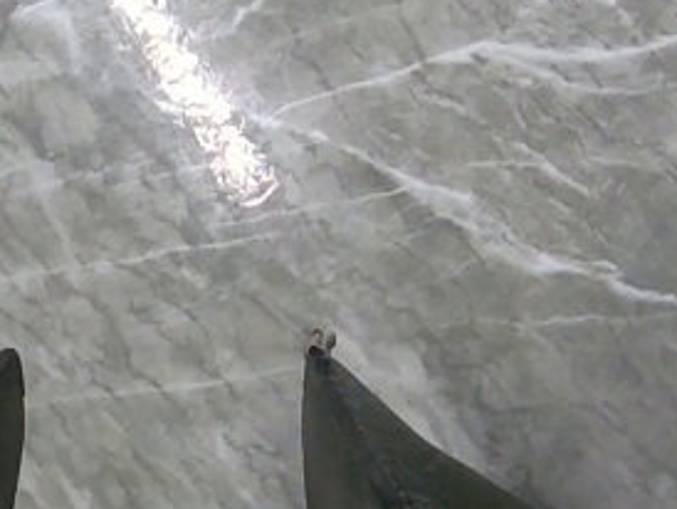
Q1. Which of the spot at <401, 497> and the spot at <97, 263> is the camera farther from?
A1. spot at <97, 263>

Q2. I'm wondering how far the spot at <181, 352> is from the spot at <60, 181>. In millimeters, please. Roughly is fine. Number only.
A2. 55

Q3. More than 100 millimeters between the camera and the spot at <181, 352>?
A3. yes

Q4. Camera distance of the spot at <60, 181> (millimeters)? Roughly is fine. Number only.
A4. 249

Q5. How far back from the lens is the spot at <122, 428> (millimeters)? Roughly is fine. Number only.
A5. 252

